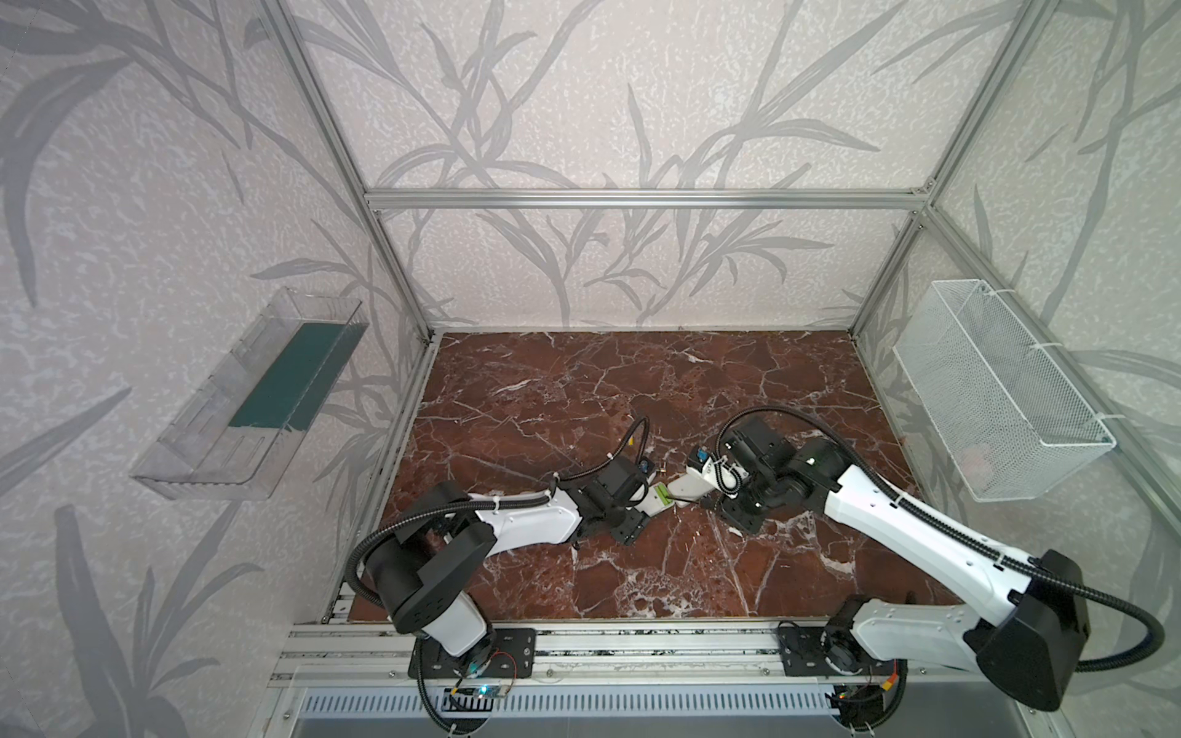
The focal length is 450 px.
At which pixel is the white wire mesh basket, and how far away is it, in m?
(1007, 418), 0.651 m
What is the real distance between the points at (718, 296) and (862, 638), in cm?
82.3
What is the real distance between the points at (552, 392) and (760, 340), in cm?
57.9
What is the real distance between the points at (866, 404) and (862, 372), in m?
0.111
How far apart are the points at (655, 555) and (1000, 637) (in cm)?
54.3
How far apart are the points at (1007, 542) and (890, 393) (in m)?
0.428
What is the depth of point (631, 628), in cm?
79.2
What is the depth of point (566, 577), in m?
0.838
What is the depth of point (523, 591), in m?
0.825
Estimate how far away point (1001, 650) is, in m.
0.423
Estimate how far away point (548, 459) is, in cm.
100.1
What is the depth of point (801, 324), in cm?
129.8
